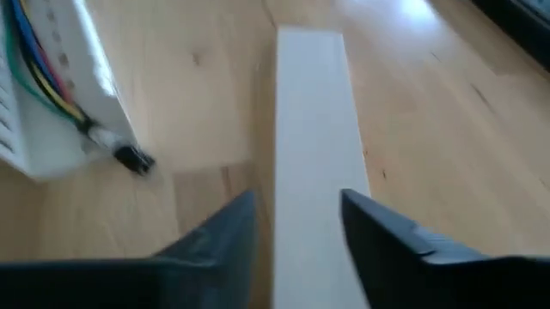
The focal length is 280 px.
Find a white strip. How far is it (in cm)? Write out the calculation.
Position in the image: (314, 147)
Endpoints: (274, 168), (365, 168)
Size in pixels = 365 - 274 = 91 px
Actual size ≈ 5.3 cm
Depth = focal length * actual size / size in pixels = 280 * 5.3 / 91 = 16.3 cm
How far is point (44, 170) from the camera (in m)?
0.142
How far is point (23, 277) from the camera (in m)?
0.033
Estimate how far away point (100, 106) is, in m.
0.146
